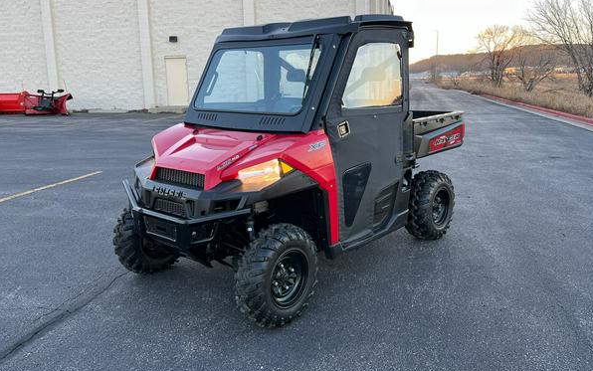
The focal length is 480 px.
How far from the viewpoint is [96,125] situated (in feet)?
58.5

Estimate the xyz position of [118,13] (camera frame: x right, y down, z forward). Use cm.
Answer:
(-868, -841, 2337)

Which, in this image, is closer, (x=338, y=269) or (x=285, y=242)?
(x=285, y=242)

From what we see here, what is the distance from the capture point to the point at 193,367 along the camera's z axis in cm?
311

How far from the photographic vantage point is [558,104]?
21233 mm

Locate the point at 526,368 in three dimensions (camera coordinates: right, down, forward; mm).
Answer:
(1457, 1158, 3020)

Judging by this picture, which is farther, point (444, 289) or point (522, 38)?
point (522, 38)

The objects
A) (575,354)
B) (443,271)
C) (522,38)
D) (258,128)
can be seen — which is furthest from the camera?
(522,38)

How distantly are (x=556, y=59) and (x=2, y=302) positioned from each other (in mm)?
34247

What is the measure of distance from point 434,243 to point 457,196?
223cm

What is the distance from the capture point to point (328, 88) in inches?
145

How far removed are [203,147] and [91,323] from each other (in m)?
1.60

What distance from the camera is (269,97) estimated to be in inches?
156

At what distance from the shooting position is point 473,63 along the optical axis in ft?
174

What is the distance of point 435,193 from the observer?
5095 mm

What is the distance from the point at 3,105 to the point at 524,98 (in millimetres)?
26718

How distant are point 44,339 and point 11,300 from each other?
0.85 m

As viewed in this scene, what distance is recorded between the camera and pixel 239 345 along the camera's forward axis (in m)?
3.36

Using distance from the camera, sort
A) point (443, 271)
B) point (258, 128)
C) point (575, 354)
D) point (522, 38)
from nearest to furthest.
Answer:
point (575, 354) → point (258, 128) → point (443, 271) → point (522, 38)

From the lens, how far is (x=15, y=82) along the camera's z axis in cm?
2505

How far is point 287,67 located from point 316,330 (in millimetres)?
2090

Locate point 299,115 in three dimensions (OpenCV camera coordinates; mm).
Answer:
(27, -535, 3665)

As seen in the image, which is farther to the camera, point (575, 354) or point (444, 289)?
point (444, 289)
